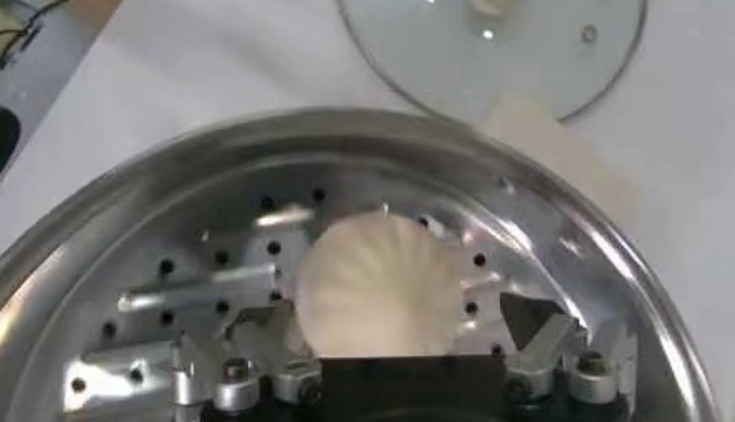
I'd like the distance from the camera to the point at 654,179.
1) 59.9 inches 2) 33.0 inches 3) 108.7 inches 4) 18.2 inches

4

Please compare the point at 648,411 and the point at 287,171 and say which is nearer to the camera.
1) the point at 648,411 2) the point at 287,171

1

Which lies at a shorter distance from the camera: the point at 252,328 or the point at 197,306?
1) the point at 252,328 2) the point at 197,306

1

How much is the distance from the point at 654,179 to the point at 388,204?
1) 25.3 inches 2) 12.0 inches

2

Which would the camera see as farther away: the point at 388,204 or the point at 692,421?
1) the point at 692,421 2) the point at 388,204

2

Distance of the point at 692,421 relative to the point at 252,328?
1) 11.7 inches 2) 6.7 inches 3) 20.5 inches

2

